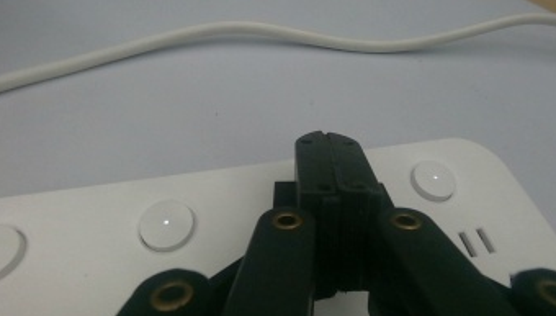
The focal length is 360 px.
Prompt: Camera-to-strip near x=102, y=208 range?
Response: 10.1 cm.

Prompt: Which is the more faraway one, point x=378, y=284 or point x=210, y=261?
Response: Point x=210, y=261.

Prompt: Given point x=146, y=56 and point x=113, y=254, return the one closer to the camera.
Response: Point x=113, y=254.

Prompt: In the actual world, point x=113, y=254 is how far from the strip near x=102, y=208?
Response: 1.4 cm.

